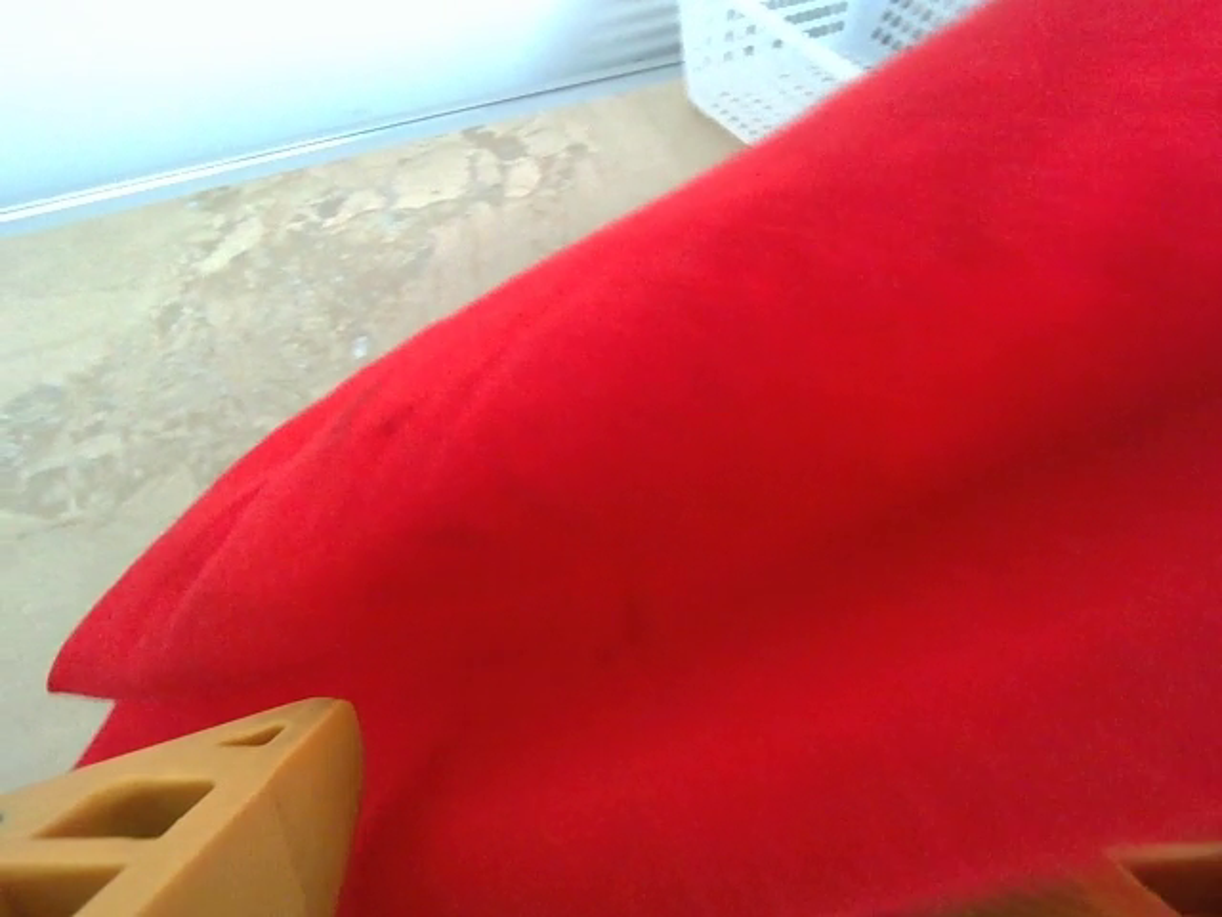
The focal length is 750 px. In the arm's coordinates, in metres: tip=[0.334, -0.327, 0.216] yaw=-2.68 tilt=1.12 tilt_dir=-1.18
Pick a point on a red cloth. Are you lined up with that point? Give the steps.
Red cloth: at (760, 568)
Spot straight below the gripper: (527, 909)
Gap right in the image ≈ 0.020 m
Gap up in the image ≈ 0.019 m
Image right, in the arm's axes = (cos(yaw), sin(yaw)) = (cos(-2.68), sin(-2.68)) = (-0.895, -0.445)
Image up, in the arm's axes = (-sin(yaw), cos(yaw)) = (0.445, -0.895)
Move = gap right × image right + gap up × image up = 0.020 × (-0.895, -0.445) + 0.019 × (0.445, -0.895) = (-0.009, -0.026) m
New position = tip + move = (0.334, -0.327) + (-0.009, -0.026) = (0.325, -0.353) m
Distance to move = √((-0.009)² + (-0.026)²) = 0.028 m
Lined up (within 0.02 m)? 0.028 ≥ 0.02, so no
